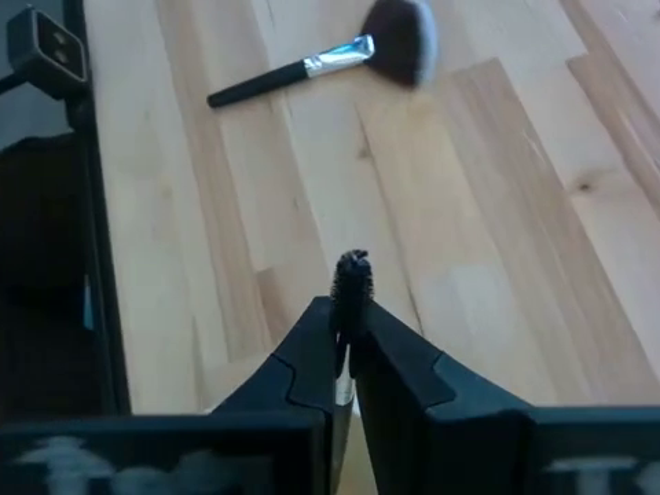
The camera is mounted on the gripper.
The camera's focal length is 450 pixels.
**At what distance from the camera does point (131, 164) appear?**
31.4 cm.

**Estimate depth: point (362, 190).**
26.8 cm.

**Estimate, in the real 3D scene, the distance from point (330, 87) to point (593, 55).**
15.1 cm.

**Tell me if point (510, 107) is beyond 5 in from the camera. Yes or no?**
Yes.

